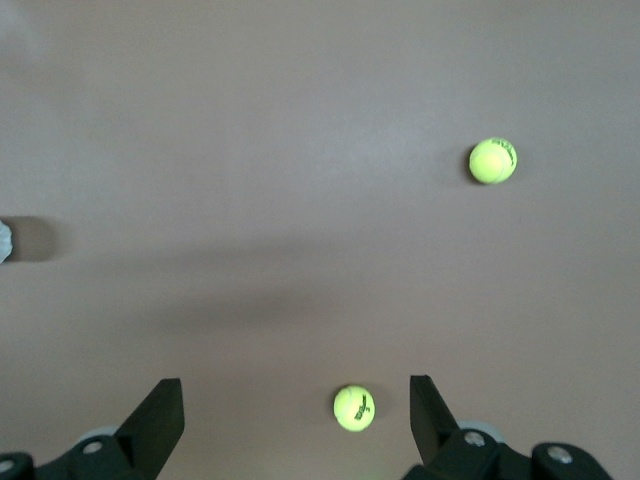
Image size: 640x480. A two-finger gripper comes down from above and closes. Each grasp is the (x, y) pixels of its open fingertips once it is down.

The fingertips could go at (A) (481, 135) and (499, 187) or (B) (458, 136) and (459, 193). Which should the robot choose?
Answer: A

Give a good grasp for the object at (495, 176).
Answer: [[488, 133], [491, 189]]

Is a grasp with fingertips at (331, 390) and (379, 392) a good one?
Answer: No

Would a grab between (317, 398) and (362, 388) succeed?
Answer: No

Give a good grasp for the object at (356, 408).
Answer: [[328, 408], [379, 402]]

